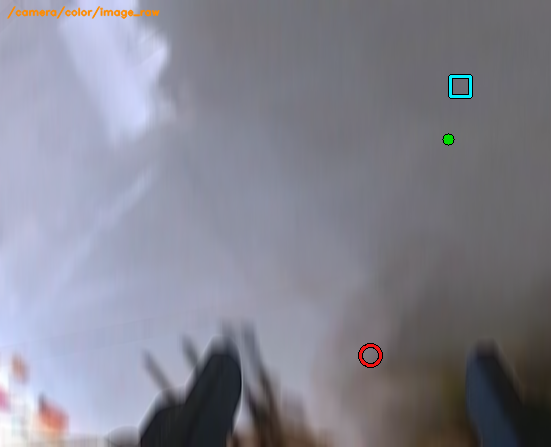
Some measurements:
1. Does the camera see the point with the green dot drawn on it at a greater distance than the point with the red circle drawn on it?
No.
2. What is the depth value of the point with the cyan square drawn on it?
Around 23.1 centimeters.
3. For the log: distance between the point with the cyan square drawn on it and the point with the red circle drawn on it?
Around 21.1 centimeters.
